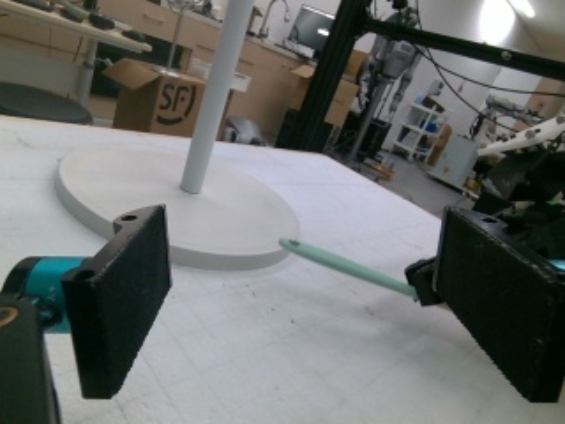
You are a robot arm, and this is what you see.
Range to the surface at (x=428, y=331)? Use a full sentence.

The distance from the camera to the surface at (x=428, y=331) comes out to 29.1 cm.

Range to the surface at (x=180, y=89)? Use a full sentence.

The distance from the camera to the surface at (x=180, y=89) comes out to 174.7 cm.

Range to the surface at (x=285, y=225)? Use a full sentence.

The distance from the camera to the surface at (x=285, y=225) comes out to 34.2 cm.

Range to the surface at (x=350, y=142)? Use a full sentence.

The distance from the camera to the surface at (x=350, y=142) comes out to 367.3 cm.

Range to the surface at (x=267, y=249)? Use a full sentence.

The distance from the camera to the surface at (x=267, y=249) comes out to 28.9 cm.

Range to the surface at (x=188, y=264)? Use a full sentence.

The distance from the camera to the surface at (x=188, y=264) comes out to 25.2 cm.

